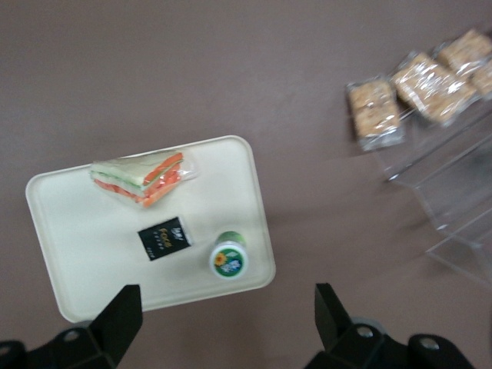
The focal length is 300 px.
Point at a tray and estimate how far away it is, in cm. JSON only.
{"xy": [84, 247], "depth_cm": 51.1}
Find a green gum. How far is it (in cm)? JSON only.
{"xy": [228, 259], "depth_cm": 42.8}
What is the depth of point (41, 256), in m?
0.511
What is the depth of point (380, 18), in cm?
48.0
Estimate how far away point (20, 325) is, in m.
0.523
